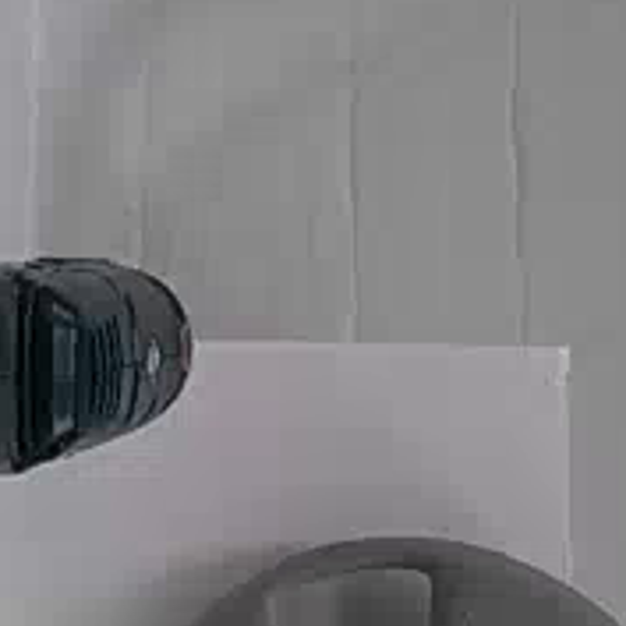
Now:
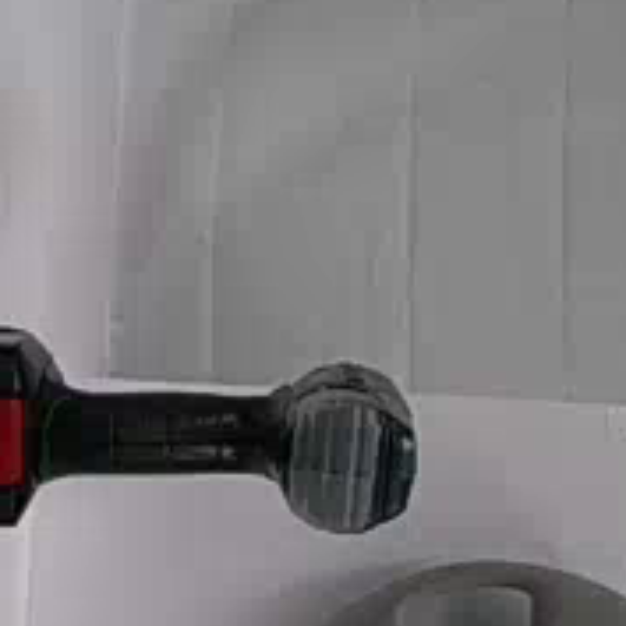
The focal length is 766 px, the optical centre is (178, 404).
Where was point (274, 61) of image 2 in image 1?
[201, 22]
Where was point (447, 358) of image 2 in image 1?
[399, 331]
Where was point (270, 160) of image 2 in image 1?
[201, 127]
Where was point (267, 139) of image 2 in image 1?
[196, 105]
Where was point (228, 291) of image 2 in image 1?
[160, 268]
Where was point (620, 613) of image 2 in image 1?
[538, 591]
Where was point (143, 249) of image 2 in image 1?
[67, 227]
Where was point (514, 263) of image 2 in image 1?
[468, 227]
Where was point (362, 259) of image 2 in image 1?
[304, 229]
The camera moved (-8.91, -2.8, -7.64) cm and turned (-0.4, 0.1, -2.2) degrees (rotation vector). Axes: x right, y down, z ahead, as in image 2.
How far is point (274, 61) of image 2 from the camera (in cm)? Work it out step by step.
In image 1: (201, 22)
Lens distortion: small
Without the rotation = (201, 22) rotated by (0.4, -0.1, 2.2) degrees = (215, 16)
Disparity in x = 215 - 274 = -59 px
Pixels from centre = 215 - 178 = 37 px
Depth = (focal length * move right - pixels from centre * move ahead) / disparity = (766 * (-8.91) - 37 * (-7.64)) / (-59) = (-6825.06 - (-282.68)) / (-59) = -6542.38 / (-59) = 110.9 cm
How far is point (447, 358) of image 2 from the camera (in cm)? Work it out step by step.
In image 1: (399, 331)
Lens distortion: small
Without the rotation = (399, 331) rotated by (0.4, -0.1, 2.2) degrees = (400, 334)
Disparity in x = 400 - 447 = -47 px
Pixels from centre = 400 - 178 = 222 px
Depth = (focal length * move right - pixels from centre * move ahead) / disparity = (766 * (-8.91) - 222 * (-7.64)) / (-47) = (-6825.06 - (-1696.08)) / (-47) = -5128.98 / (-47) = 109.1 cm
